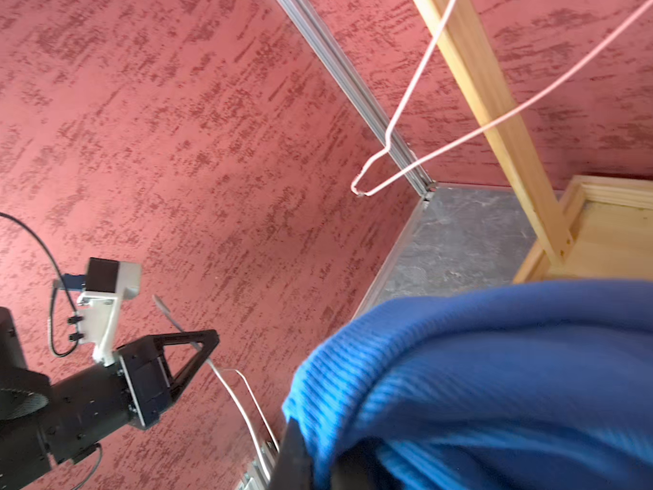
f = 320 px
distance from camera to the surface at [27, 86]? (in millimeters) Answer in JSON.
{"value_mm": 427}
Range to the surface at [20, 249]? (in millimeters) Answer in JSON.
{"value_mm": 459}
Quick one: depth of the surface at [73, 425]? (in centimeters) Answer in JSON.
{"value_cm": 25.0}
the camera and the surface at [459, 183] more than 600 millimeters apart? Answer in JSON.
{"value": true}
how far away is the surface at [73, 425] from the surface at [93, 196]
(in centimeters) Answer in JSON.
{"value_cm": 36.1}
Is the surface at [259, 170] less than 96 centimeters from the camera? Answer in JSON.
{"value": true}
